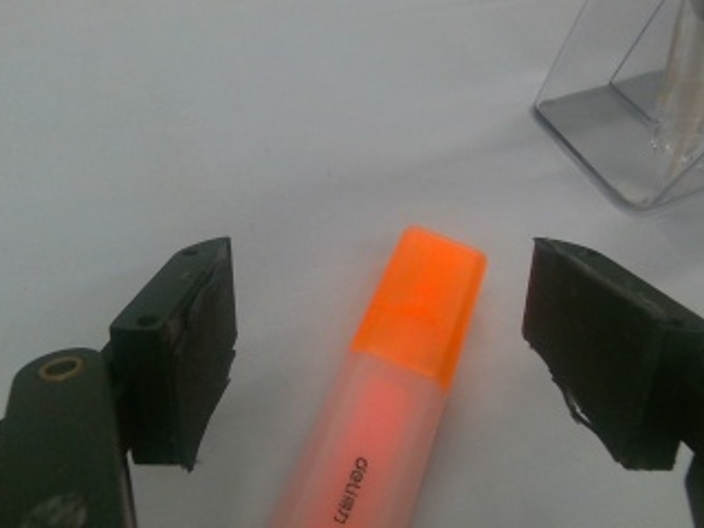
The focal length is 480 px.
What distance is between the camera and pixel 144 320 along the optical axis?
64 mm

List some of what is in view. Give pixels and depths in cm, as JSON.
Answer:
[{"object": "orange highlighter", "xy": [412, 331], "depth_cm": 11.1}]

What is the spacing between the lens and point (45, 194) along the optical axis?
13.9 centimetres

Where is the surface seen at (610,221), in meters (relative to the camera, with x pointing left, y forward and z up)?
(-0.084, 0.159, 0.014)

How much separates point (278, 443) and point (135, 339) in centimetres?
5.7

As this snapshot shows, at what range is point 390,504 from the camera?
3.60 inches

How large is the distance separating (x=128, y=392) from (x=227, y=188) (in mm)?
95

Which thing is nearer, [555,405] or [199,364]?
[199,364]

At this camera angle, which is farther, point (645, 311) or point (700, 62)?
point (700, 62)

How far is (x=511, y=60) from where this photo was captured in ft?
0.672

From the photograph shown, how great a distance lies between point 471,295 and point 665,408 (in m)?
0.056

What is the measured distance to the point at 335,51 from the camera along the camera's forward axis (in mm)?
194

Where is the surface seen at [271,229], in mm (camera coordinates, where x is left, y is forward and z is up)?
(24, 141, 10)

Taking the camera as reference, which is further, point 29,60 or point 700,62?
point 29,60

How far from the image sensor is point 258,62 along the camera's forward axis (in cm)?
18.5

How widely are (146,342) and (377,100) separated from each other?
0.470 feet

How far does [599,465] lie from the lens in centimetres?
11.4

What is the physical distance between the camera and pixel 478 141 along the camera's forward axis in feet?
0.570
